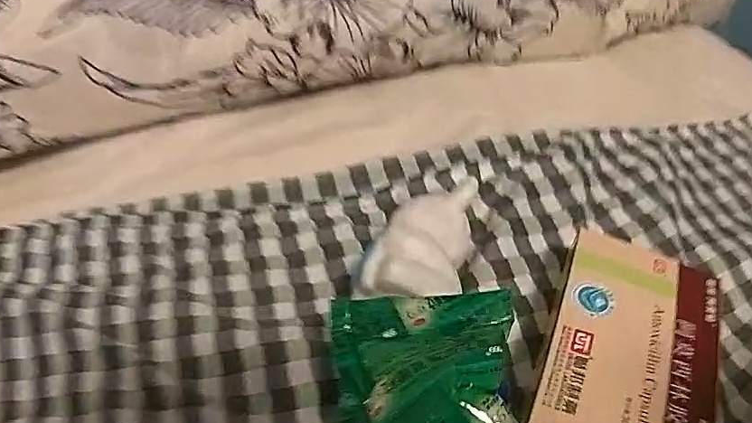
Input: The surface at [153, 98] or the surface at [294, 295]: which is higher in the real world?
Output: surface at [153, 98]
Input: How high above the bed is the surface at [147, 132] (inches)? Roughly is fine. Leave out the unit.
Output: 0
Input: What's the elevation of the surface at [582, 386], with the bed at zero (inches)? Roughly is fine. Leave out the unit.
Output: 1
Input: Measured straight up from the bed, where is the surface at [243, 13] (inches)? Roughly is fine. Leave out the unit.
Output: 3
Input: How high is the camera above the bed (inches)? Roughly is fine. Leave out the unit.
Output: 8
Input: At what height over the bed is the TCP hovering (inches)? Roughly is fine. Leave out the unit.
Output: 3
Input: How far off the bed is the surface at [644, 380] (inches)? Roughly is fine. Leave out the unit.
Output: 1
